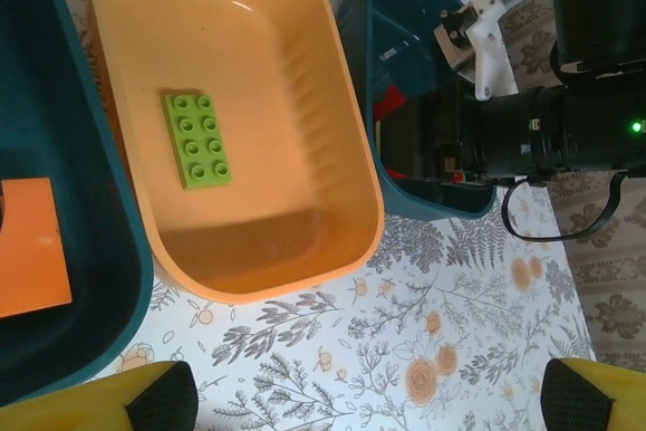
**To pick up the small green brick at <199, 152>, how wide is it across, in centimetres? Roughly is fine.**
Around 3 centimetres across.

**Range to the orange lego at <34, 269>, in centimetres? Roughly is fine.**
20 centimetres.

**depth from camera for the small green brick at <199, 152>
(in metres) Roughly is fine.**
About 0.29 metres from the camera.

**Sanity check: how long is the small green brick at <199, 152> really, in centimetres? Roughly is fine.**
7 centimetres, roughly.

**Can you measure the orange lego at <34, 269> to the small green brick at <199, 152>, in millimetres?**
119 millimetres or so.

